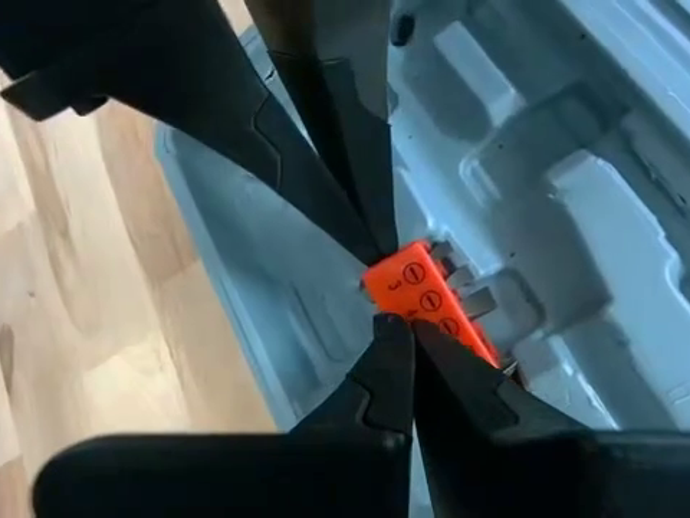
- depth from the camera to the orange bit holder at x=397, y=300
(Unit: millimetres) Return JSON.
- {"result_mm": 112}
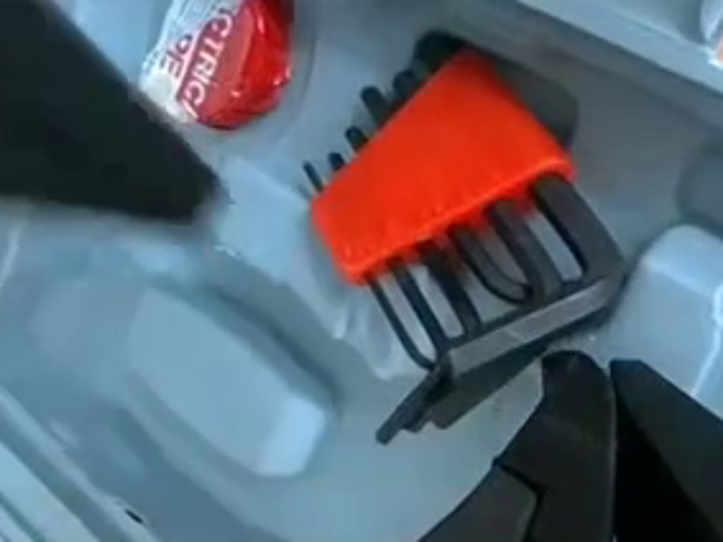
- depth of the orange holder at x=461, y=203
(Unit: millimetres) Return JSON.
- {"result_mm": 119}
